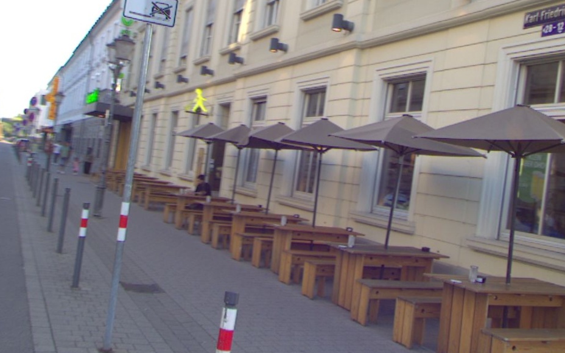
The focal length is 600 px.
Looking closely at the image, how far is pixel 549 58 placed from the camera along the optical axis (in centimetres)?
732

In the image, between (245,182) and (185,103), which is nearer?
(245,182)

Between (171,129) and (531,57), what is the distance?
17.7 meters

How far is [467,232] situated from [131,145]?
23.8m

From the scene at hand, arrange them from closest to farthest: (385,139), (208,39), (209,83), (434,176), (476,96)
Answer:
(385,139) → (476,96) → (434,176) → (209,83) → (208,39)

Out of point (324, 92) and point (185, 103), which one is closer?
point (324, 92)

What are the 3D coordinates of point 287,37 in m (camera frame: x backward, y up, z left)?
(-13.85, 3.10, -0.12)

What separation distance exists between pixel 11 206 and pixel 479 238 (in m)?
11.1

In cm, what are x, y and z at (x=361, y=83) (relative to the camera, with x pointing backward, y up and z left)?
(-1083, 161, -143)

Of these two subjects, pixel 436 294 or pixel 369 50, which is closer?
pixel 436 294

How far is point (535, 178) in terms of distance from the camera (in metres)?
7.46

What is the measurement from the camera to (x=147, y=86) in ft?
92.1

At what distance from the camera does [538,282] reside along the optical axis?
6747 millimetres

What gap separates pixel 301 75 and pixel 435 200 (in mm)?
5174

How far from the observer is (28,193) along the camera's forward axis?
18.4 m

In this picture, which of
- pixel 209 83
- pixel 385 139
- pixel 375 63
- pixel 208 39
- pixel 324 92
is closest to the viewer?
pixel 385 139

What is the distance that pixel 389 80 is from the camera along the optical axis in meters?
10.2

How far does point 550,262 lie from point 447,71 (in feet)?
10.6

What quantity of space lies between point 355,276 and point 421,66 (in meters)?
3.63

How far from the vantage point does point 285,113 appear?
13455 millimetres

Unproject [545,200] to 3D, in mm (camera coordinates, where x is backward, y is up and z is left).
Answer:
(-7236, -271, -3126)

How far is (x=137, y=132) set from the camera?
2886cm

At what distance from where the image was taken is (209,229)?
40.1 ft
